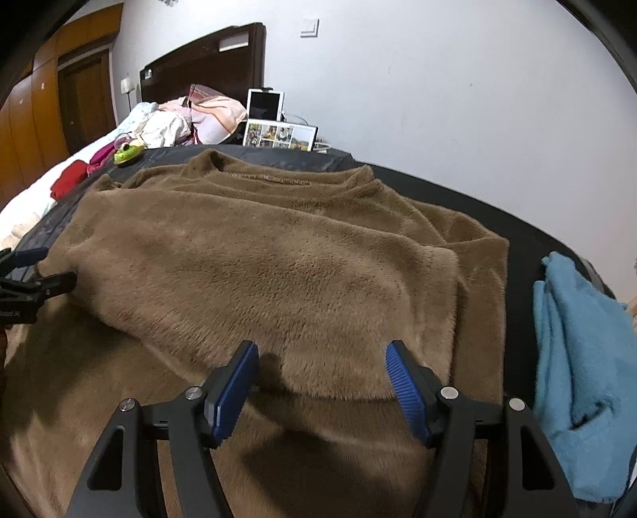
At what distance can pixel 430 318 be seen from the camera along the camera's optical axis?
135mm

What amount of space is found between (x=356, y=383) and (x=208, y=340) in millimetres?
80

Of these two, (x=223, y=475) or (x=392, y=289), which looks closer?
(x=223, y=475)

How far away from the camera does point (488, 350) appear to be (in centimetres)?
13.7

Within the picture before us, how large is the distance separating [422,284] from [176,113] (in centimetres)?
152.8

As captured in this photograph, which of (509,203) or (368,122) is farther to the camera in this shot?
(368,122)

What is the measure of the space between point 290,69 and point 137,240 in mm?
1044

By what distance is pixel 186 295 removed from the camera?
0.13m

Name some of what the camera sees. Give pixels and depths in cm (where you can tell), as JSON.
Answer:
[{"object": "fluffy brown sweater", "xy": [279, 271], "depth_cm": 15.6}, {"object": "blue garment", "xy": [585, 359]}]

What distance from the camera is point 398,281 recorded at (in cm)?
16.0

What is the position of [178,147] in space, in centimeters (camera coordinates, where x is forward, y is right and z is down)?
(39.3, -29.7, -27.5)

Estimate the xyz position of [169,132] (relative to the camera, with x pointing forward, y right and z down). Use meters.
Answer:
(0.947, -0.809, -0.788)

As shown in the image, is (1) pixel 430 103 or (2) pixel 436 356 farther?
(1) pixel 430 103

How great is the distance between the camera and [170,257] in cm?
15.6

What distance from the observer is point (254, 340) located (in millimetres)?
126

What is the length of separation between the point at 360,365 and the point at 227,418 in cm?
7.2

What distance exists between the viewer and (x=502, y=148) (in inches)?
21.50

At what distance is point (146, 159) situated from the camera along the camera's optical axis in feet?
1.19
